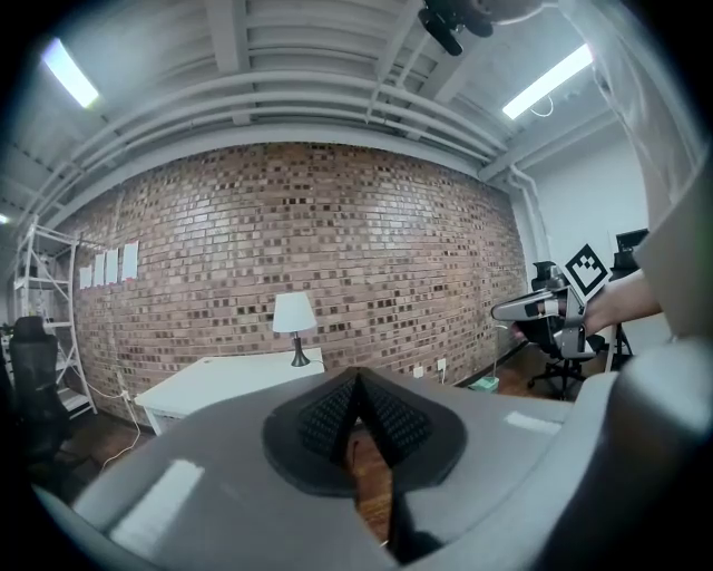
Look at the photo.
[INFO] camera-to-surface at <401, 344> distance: 123 cm
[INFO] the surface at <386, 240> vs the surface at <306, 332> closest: The surface at <306, 332>
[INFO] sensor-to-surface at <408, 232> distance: 133 cm
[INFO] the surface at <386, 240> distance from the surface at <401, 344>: 81 cm
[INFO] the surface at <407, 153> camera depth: 143 cm
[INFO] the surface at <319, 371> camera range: 70 cm
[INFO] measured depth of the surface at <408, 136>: 143 cm
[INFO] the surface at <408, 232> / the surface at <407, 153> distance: 92 cm
